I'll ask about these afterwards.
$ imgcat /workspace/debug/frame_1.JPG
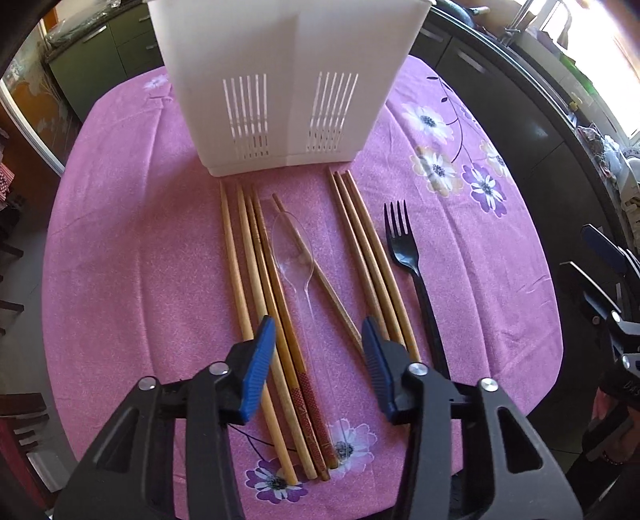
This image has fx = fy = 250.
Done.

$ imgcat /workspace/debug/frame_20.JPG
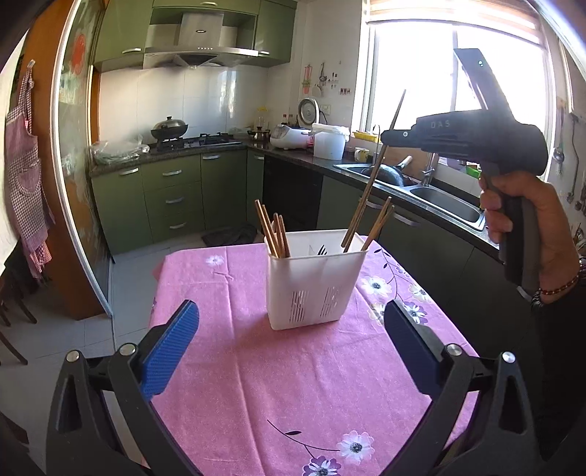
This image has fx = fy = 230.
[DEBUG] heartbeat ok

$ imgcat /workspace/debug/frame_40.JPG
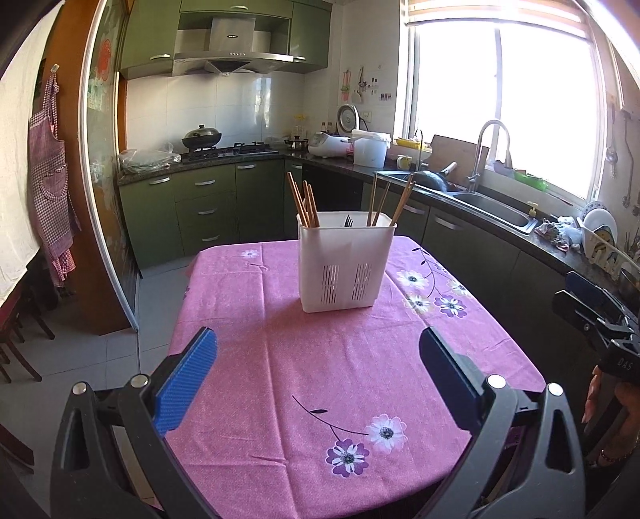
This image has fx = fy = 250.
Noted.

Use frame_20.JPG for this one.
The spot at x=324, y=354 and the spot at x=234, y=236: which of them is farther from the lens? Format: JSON {"result": "spot at x=234, y=236"}
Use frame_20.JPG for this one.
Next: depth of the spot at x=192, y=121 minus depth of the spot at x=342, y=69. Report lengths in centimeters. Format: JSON {"result_cm": 41.1}
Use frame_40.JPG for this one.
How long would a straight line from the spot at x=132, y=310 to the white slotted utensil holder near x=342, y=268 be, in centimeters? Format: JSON {"result_cm": 141.9}
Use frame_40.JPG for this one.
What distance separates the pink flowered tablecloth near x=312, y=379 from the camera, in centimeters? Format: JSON {"result_cm": 29.8}
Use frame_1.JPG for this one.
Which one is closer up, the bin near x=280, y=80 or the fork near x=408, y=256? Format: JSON {"result": "bin"}
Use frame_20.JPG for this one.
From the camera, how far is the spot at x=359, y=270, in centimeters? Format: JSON {"result_cm": 32.3}
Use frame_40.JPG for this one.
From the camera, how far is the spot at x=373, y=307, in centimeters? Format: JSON {"result_cm": 43.1}
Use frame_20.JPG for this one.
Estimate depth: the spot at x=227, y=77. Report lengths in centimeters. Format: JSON {"result_cm": 174.9}
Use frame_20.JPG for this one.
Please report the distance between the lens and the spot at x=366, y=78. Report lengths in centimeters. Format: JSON {"result_cm": 134.6}
